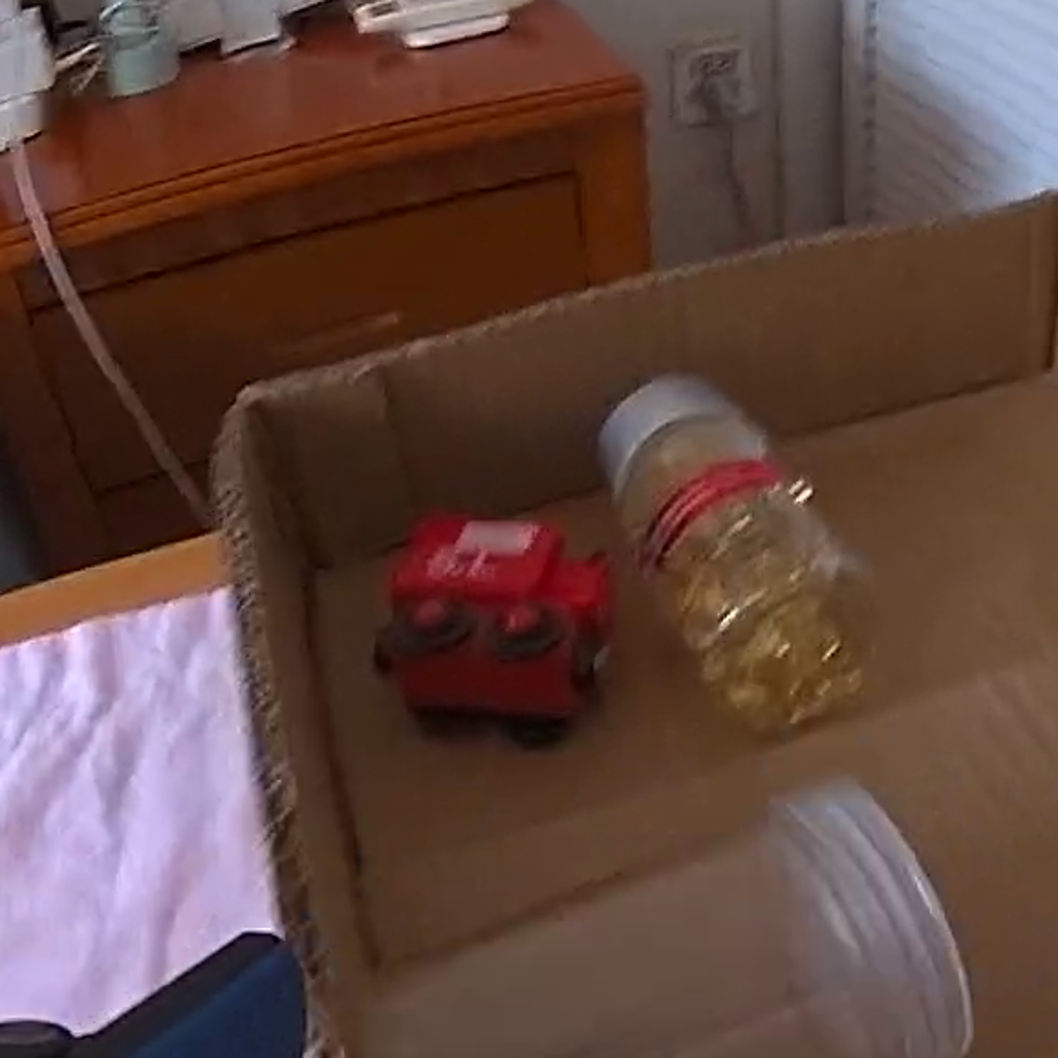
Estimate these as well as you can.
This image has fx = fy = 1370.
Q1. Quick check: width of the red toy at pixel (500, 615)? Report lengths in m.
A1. About 0.051 m across.

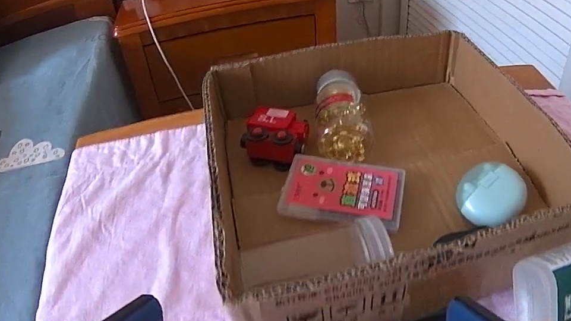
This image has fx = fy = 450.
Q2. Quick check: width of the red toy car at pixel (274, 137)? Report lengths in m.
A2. About 0.049 m across.

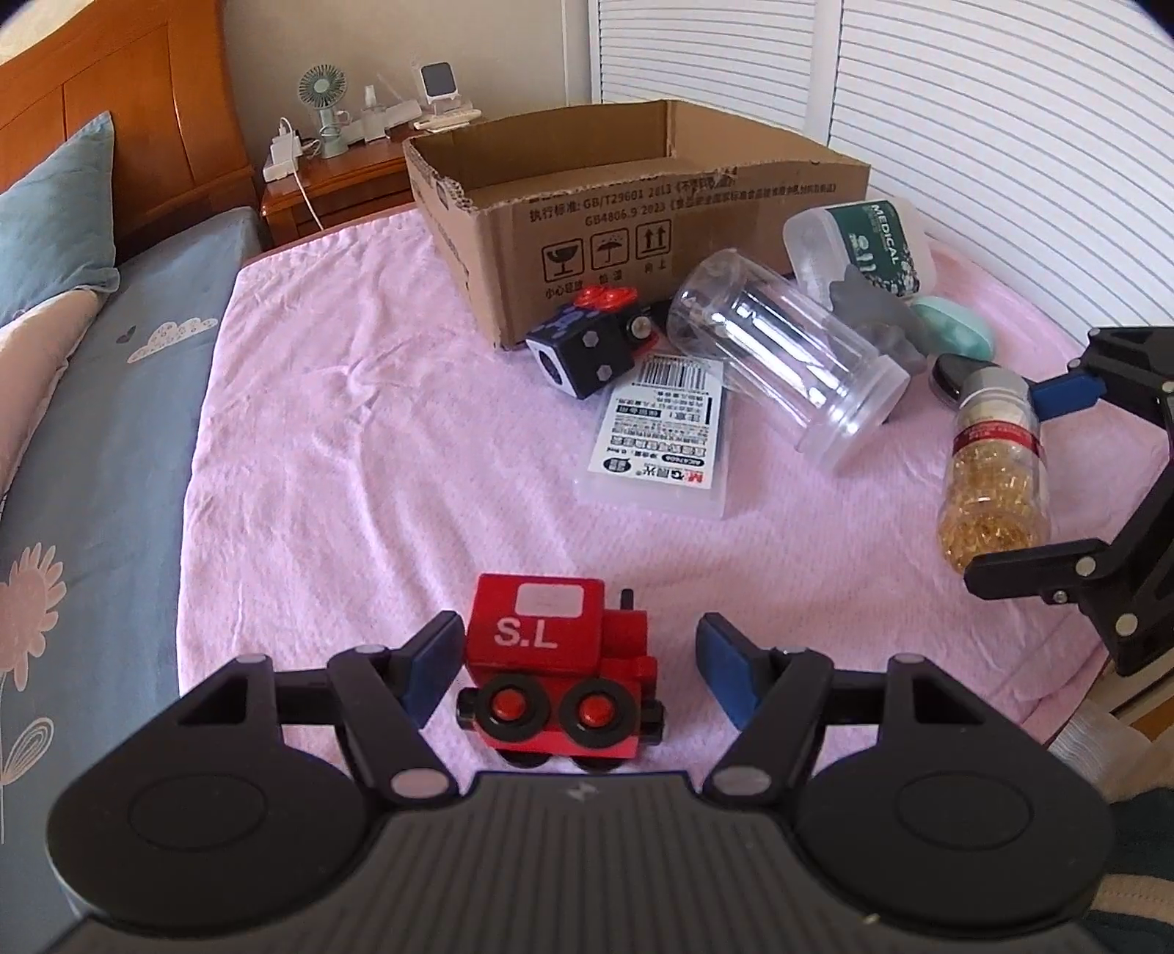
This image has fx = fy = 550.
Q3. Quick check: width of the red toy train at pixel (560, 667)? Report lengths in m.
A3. About 0.048 m across.

